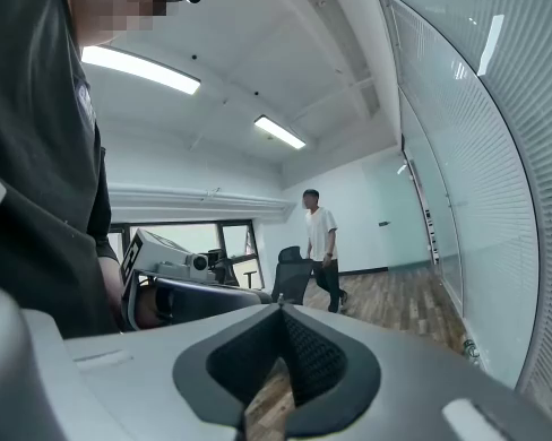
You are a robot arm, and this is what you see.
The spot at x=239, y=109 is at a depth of 284.6 cm.
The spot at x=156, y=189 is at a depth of 219.4 cm.
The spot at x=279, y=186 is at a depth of 488.9 cm.
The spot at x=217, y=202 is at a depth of 310.2 cm.
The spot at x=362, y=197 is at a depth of 360.8 cm.
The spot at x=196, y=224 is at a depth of 347.2 cm.
